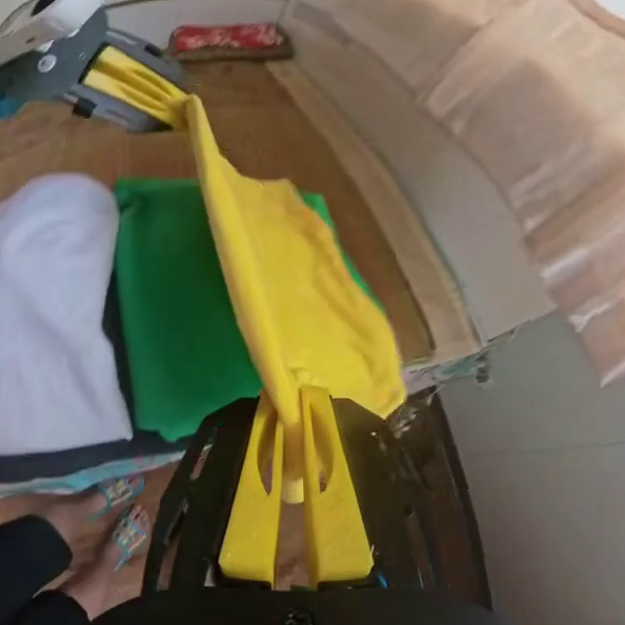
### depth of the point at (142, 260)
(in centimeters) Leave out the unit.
27.2

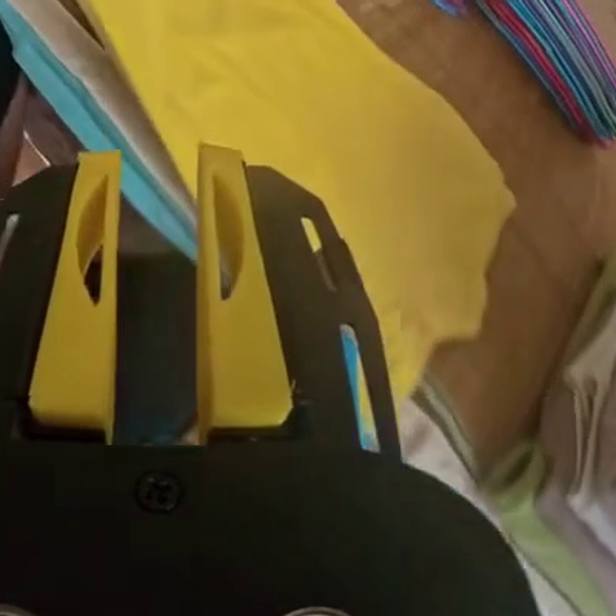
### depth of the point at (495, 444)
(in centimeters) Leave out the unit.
43.9

